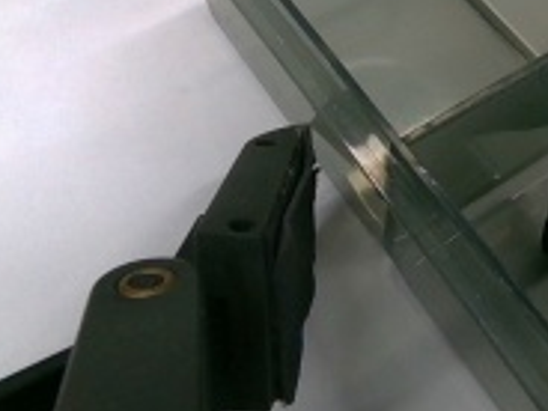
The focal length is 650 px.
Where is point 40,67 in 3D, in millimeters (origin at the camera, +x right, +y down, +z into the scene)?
(-44, -27, 134)

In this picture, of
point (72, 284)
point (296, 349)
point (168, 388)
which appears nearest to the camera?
point (168, 388)

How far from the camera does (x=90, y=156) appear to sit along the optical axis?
125mm

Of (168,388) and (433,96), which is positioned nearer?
(168,388)

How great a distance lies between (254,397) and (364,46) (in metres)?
0.078

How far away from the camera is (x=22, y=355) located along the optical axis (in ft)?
0.365

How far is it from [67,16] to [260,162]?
76 mm

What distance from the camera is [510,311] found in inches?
2.28

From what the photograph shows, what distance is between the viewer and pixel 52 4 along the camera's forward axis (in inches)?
5.54

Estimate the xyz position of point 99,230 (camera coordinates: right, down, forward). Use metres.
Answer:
(-0.029, 0.004, 0.119)

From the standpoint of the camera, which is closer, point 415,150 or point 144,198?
point 415,150

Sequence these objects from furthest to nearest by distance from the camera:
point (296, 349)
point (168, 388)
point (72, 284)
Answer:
point (72, 284), point (296, 349), point (168, 388)

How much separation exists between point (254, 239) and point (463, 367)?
0.052 metres

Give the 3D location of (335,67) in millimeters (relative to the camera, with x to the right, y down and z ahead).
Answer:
(7, -16, 73)

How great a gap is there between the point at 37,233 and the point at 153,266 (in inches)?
2.35

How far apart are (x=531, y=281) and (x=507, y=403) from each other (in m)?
0.019

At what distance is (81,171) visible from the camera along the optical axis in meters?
0.124

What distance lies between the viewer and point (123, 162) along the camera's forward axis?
0.124 meters

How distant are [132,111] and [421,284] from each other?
64 mm

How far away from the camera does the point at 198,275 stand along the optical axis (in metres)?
0.065

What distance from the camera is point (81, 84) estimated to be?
132 mm

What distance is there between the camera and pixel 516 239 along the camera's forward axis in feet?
0.323

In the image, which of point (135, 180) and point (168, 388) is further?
point (135, 180)
